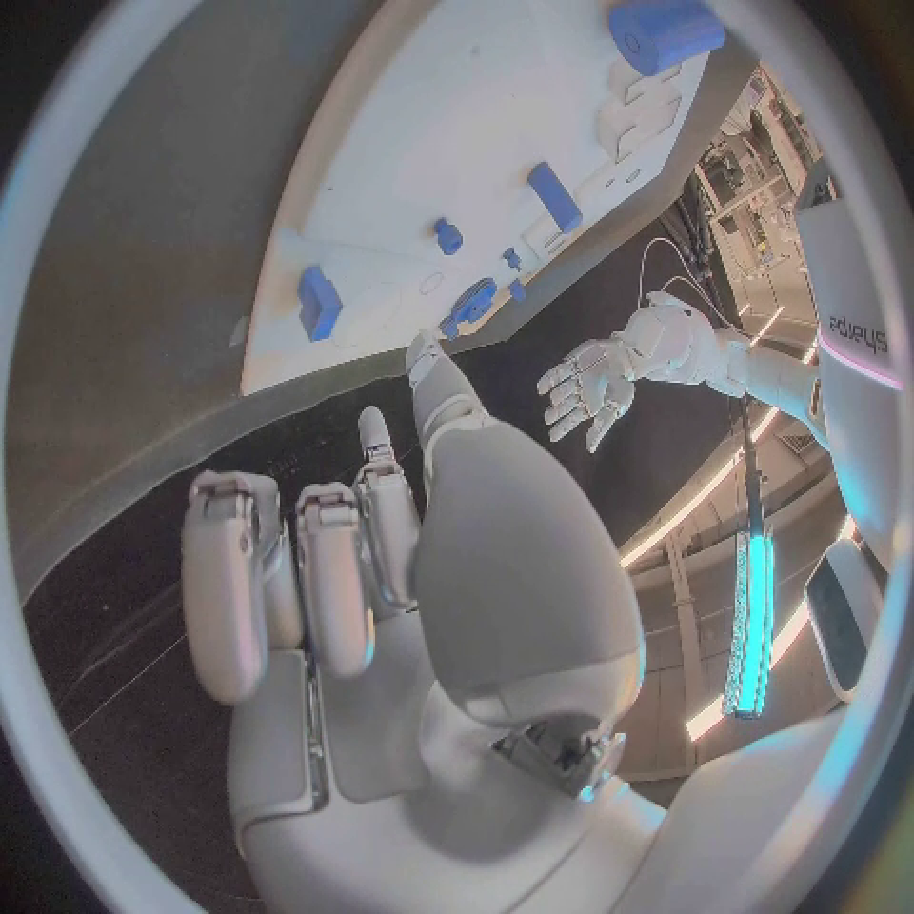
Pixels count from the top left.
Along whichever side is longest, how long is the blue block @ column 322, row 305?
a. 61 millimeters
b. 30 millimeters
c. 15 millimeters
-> b.
